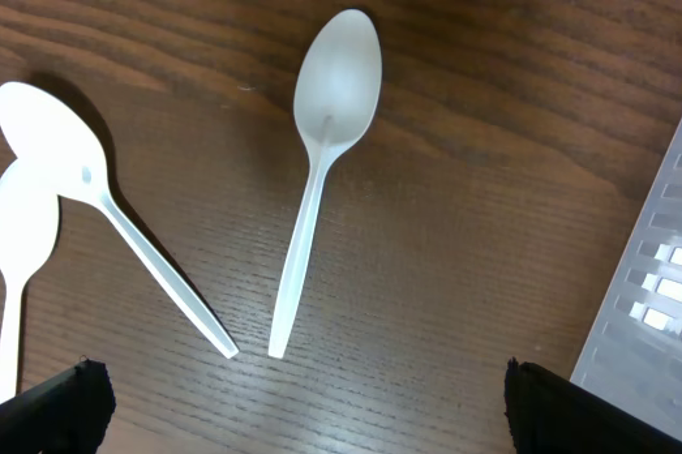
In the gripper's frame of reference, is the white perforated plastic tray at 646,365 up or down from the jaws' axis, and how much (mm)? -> It's 54 mm down in the gripper's frame.
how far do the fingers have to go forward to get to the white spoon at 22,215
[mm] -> 127 mm or so.
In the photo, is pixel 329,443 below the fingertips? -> Yes.
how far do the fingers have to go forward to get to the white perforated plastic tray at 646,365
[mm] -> 63 mm or so.
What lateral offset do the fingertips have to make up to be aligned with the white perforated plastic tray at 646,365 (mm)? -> 144 mm to the right, roughly.
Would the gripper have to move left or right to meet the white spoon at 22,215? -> My answer: left.
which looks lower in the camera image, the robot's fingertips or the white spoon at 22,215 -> In the camera image, the robot's fingertips appear lower than the white spoon at 22,215.
